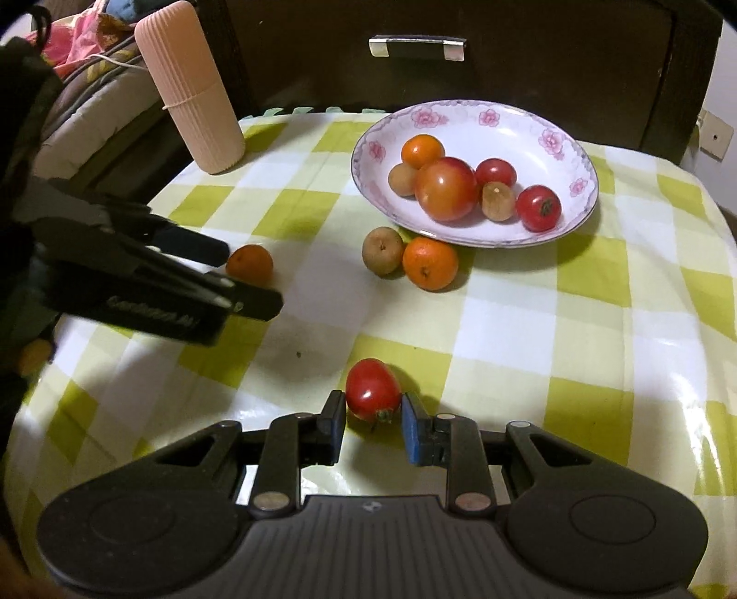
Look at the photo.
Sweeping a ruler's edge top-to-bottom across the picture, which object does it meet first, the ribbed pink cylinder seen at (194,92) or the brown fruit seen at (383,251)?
The ribbed pink cylinder.
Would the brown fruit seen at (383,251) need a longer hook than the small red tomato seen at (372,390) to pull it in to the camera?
Yes.
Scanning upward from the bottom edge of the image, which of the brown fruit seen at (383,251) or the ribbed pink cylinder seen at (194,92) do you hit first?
The brown fruit.
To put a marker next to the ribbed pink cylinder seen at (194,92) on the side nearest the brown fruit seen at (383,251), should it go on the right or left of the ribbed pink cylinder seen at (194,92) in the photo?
Right.
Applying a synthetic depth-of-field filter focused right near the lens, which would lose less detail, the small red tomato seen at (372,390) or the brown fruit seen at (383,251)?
The small red tomato.
